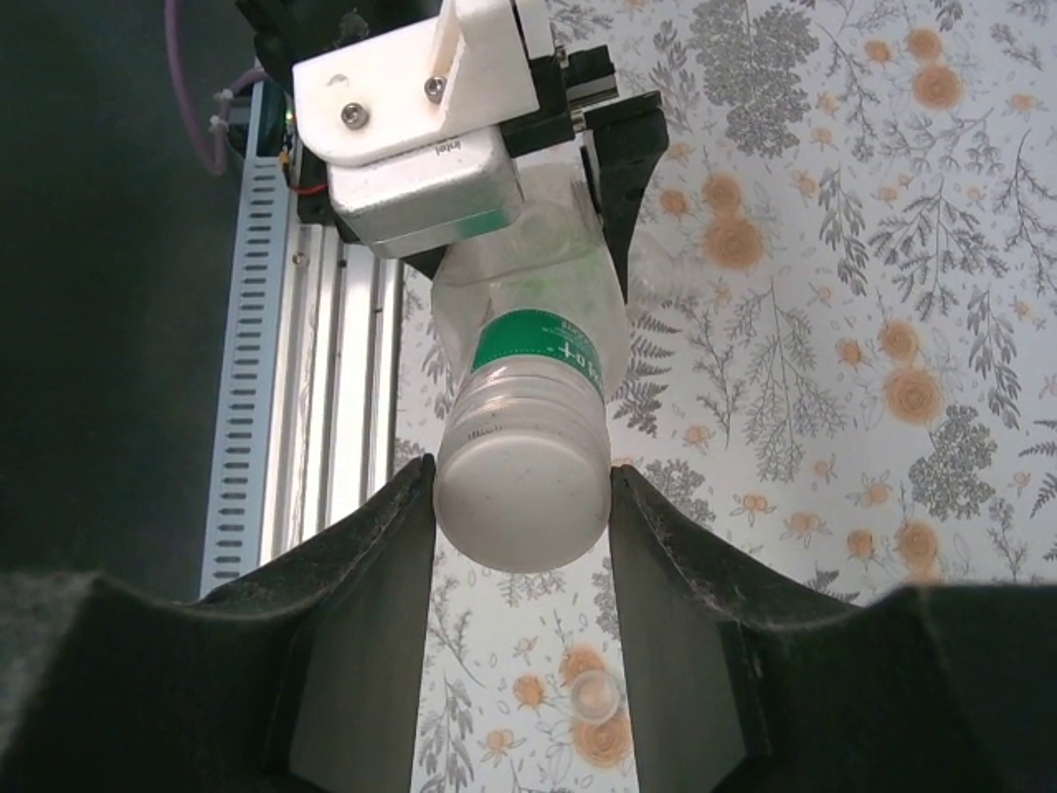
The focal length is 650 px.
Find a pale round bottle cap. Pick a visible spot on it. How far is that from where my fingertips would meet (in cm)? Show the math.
Where the fingertips would meet: at (524, 477), depth: about 14.9 cm
Pale round bottle cap: at (597, 698), depth: about 43.5 cm
Ahead = object depth - fingertip depth = 43.5 - 14.9 = 28.6 cm
Right of the fingertips: about 4.6 cm
Down from the fingertips: about 18.6 cm
Distance = sqrt(ahead^2 + right^2 + down^2) = sqrt(28.6^2 + 4.6^2 + 18.6^2) = 34.4 cm
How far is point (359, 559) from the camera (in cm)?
8.9
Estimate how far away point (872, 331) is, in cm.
48.4
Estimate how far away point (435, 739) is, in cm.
43.2
